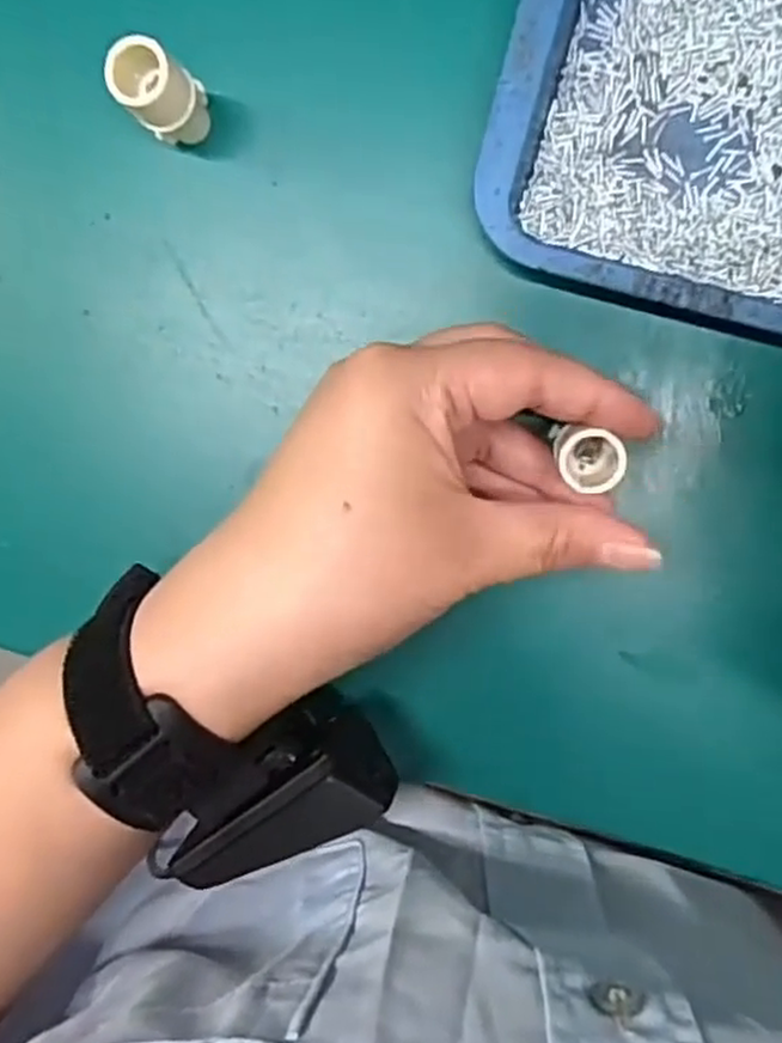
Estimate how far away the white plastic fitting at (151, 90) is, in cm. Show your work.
Edge pixels: (110, 46), (208, 137)
Physical size ≈ 4.1 cm
Apparent size = sqrt((208 - 110)^2 + (137 - 46)^2) = 134 px
Focal length ≈ 830 px
Distance from the camera = focal length * physical size / apparent size = 830 * 4.1 / 134 = 25.4 cm
